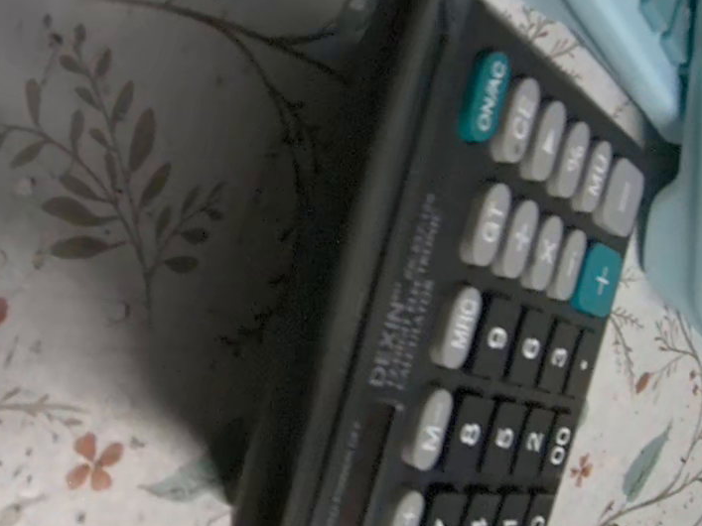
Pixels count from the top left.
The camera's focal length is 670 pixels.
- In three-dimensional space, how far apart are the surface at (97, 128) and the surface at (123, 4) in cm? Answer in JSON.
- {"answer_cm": 2.2}
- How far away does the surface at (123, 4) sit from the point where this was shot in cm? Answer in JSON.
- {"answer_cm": 11.7}
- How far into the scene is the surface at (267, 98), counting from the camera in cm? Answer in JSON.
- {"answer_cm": 14.5}
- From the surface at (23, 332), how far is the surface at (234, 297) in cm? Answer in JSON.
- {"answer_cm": 4.8}
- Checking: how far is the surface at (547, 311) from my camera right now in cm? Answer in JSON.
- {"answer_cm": 19.6}
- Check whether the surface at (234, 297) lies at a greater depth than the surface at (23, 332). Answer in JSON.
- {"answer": true}
